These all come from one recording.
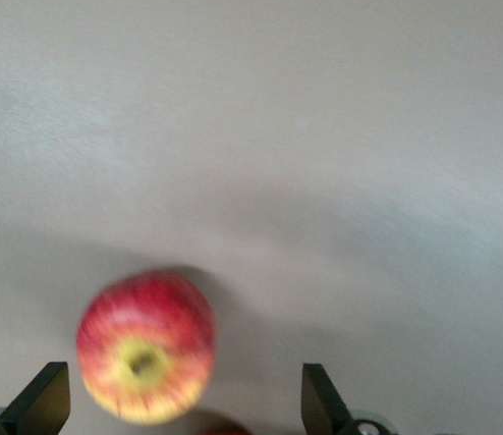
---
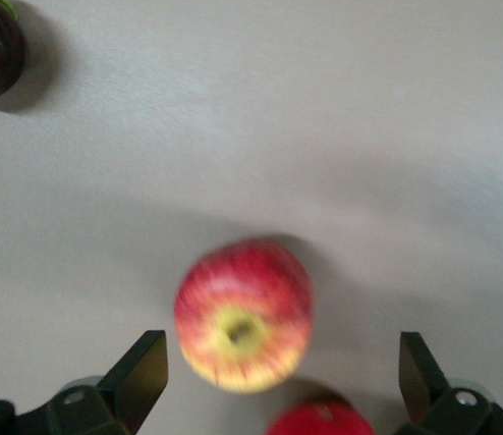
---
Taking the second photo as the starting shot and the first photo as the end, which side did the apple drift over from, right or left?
Right.
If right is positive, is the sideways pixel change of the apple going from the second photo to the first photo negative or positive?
Negative.
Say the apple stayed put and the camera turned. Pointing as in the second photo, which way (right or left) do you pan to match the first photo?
Right.
